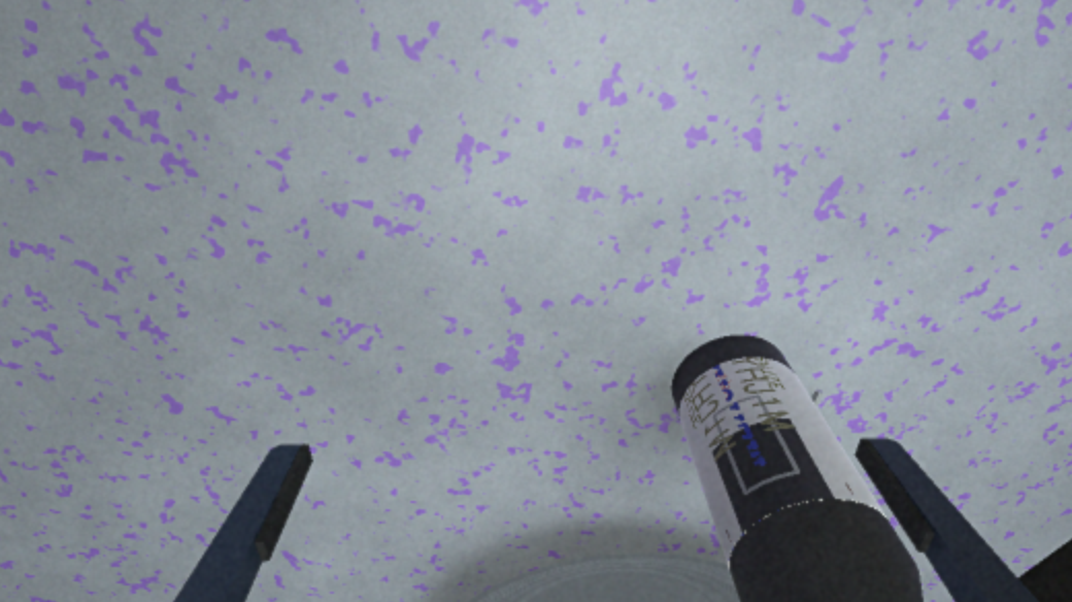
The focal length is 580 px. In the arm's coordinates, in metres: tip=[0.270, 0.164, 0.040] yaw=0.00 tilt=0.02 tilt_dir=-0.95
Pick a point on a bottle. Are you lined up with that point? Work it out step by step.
Bottle: at (794, 512)
Going straight down, the gripper lands at: (558, 223)
Offset right in the image: about 0.063 m
Offset up in the image: about -0.052 m
Image right, in the arm's axes = (cos(yaw), sin(yaw)) = (cos(0.00), sin(0.00)) = (1.000, 0.000)
Image up, in the arm's axes = (-sin(yaw), cos(yaw)) = (0.000, 1.000)
Move = offset right * image right + offset up * image up = 0.063 * (1.000, 0.000) + (-0.052) * (0.000, 1.000) = (0.063, -0.052) m
Target = tip + move = (0.270, 0.164) + (0.063, -0.052) = (0.333, 0.112) m
Distance to move = sqrt(0.063^2 + (-0.052)^2) = 0.082 m
Lined up (within 0.02 m)? 0.082 >= 0.02, so no
